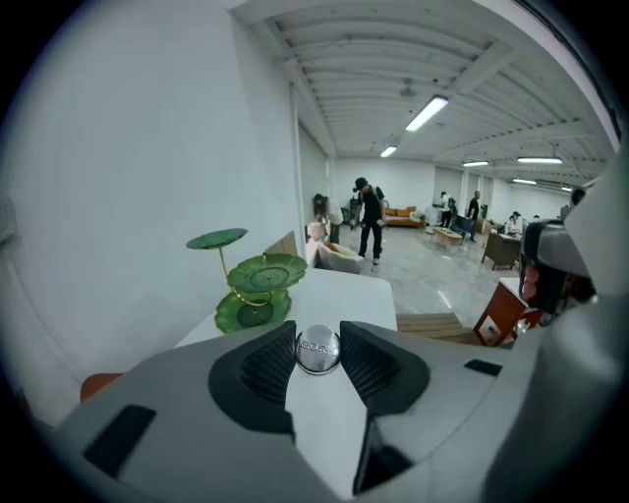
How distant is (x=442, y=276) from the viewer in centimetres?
223.6

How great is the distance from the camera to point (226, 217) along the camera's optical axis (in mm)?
685

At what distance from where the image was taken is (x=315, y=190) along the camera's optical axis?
3422mm

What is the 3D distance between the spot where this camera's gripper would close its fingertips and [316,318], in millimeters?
371

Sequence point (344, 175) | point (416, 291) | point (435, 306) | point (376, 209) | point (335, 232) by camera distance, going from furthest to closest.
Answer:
1. point (344, 175)
2. point (335, 232)
3. point (376, 209)
4. point (416, 291)
5. point (435, 306)

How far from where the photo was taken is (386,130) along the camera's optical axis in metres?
2.86

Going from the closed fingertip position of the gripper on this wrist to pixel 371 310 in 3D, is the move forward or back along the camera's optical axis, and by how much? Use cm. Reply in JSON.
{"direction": "forward", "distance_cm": 34.8}

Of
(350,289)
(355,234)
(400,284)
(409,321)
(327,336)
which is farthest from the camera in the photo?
(355,234)

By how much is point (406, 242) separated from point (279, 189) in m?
3.86

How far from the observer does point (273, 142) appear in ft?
3.47

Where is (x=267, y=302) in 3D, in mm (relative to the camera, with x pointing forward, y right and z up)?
(473, -169, -181)

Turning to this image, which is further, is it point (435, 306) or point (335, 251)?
point (335, 251)

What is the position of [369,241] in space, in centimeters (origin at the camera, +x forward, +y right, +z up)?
(406.8, 145.9, 22.3)

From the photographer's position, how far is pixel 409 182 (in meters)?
4.97

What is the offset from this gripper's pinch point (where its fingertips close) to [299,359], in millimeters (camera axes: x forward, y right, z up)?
(-26, -20, -19)

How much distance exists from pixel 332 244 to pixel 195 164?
2.53 metres

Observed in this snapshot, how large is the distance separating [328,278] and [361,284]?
14.3 cm

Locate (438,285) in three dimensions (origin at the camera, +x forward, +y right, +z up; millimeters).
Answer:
(2030, 2020, -609)

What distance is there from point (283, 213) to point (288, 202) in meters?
0.18

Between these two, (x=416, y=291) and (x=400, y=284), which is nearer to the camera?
(x=416, y=291)

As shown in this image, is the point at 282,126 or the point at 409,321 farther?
the point at 409,321

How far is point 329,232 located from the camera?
11.527ft

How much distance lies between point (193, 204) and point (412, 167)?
673.2 cm

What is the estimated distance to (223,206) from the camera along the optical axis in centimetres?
65.7

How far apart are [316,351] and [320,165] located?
4.46 m

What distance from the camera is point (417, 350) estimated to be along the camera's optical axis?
0.05m

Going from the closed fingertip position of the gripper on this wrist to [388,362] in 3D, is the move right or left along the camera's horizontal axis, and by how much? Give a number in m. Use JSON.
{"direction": "right", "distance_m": 0.023}
